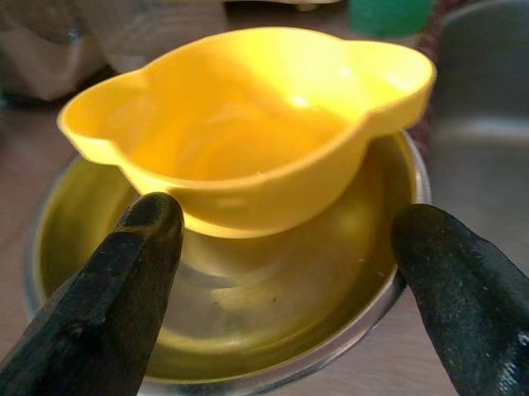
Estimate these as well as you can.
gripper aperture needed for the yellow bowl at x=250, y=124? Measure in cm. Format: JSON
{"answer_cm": 11.3}
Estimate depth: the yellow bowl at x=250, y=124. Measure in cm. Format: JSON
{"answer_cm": 17.0}
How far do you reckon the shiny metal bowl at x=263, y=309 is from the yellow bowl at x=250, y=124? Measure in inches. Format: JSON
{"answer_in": 3.6}
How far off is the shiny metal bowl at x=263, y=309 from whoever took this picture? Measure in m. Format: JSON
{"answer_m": 0.132}
